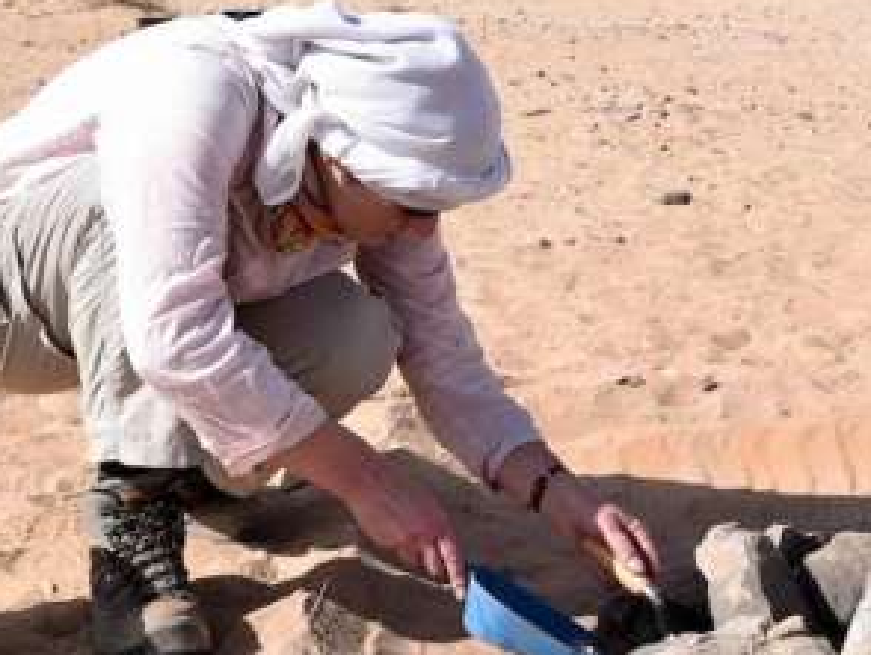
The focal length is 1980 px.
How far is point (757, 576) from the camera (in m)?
3.539
